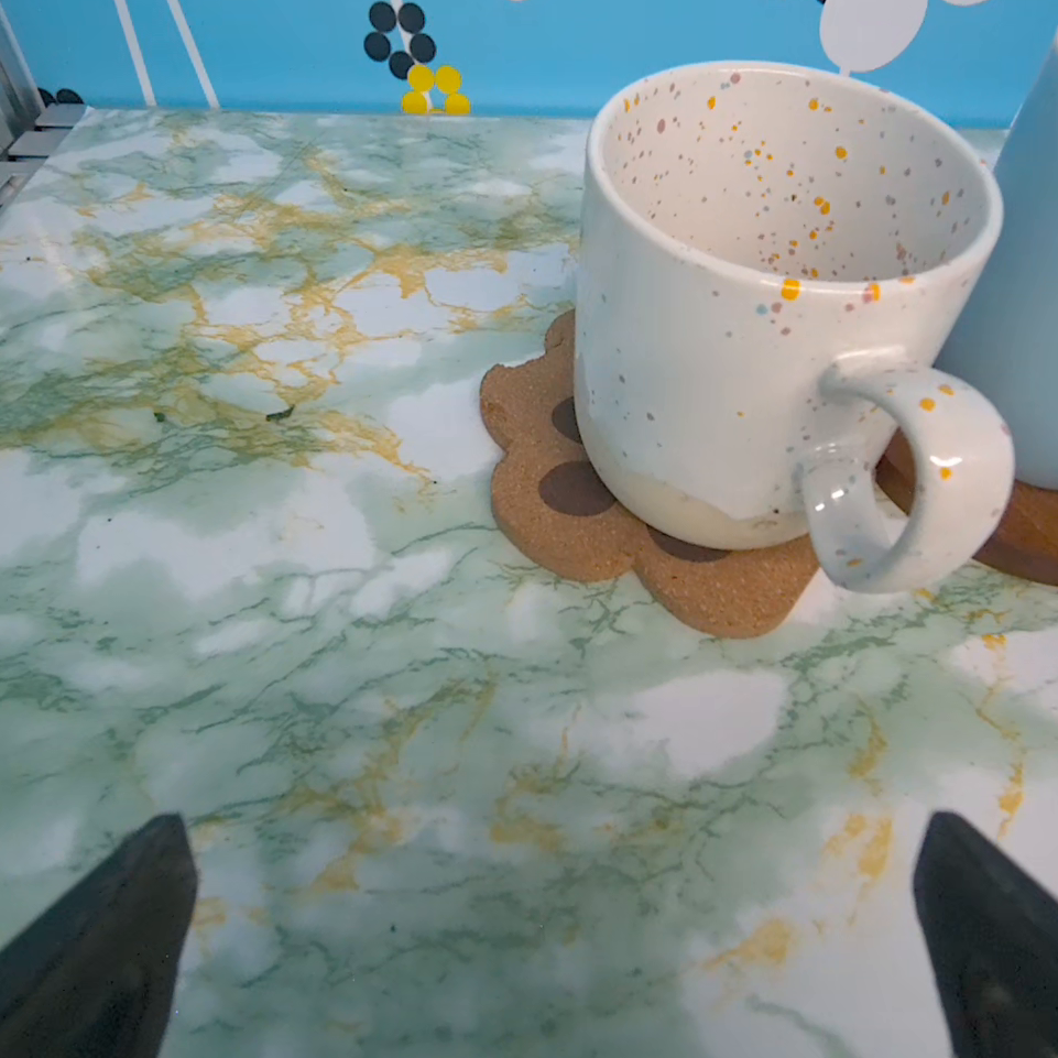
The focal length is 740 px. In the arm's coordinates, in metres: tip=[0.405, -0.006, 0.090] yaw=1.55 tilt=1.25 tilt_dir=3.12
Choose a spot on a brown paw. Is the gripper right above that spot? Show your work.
Brown paw: at (590, 547)
Where the gripper would land: (535, 988)
Error right in the picture ≈ 0.015 m
Error up in the picture ≈ 0.095 m
Picture right, in the arm's axes = (cos(yaw), sin(yaw)) = (cos(1.55), sin(1.55)) = (0.021, 1.000)
Picture up, in the arm's axes = (-sin(yaw), cos(yaw)) = (-1.000, 0.021)
Move = error right · picture right + error up · picture up = 0.015 · (0.021, 1.000) + 0.095 · (-1.000, 0.021) = (-0.095, 0.017) m
Goal = tip + move = (0.405, -0.006) + (-0.095, 0.017) = (0.310, 0.011) m
Distance to move = √((-0.095)² + 0.017²) = 0.097 m
Lined up (within 0.02 m)? 0.097 ≥ 0.02, so no
